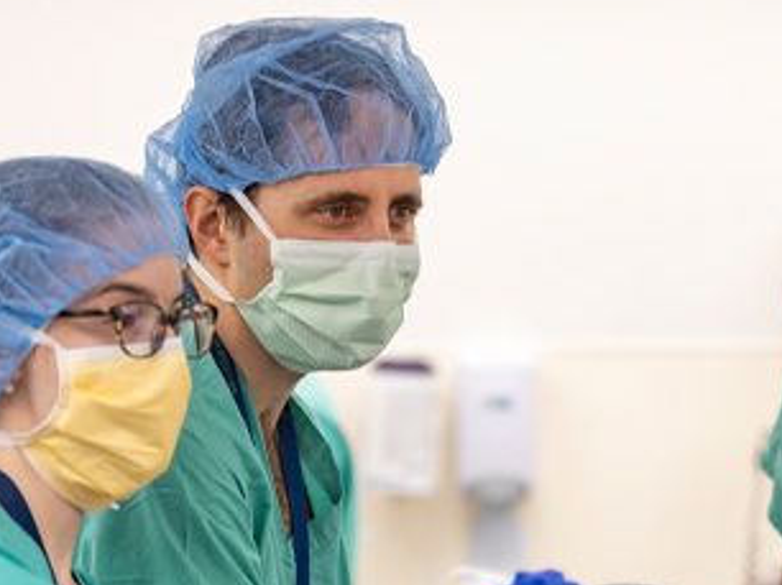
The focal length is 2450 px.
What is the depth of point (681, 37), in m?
4.062
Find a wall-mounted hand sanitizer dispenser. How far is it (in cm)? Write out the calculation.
Location: (497, 453)
Opposite edges: (497, 353), (497, 573)
Span in the image = 573 − 353 = 220 px
Actual span ≈ 37.8 cm
Depth = focal length × actual span ÷ span in the image = 2450 × 37.8 ÷ 220 = 421.0 cm
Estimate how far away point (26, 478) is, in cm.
178.9
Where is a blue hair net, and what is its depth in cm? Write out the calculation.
Location: (300, 106)
Opposite edges: (152, 136), (433, 83)
Span in the image = √((433 − 152)² + (136 − 83)²) = 286 px
Actual span ≈ 23.9 cm
Depth = focal length × actual span ÷ span in the image = 2450 × 23.9 ÷ 286 = 204.7 cm
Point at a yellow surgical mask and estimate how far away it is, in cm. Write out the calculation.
Location: (106, 422)
Opposite edges: (42, 476), (187, 358)
Span in the image = √((187 − 42)² + (476 − 358)²) = 187 px
Actual span ≈ 13.7 cm
Depth = focal length × actual span ÷ span in the image = 2450 × 13.7 ÷ 187 = 179.5 cm
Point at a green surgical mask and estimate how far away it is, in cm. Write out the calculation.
Location: (325, 297)
Opposite edges: (213, 292), (407, 297)
Span in the image = √((407 − 213)² + (297 − 292)²) = 194 px
Actual span ≈ 16.3 cm
Depth = focal length × actual span ÷ span in the image = 2450 × 16.3 ÷ 194 = 205.9 cm
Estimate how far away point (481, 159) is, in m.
4.146
